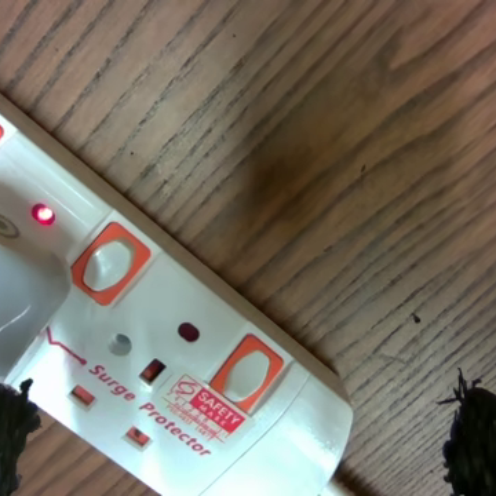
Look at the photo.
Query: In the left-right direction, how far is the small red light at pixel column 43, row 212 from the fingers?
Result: left: 5.8 cm
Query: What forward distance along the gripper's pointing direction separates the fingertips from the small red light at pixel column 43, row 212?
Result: 5.0 cm
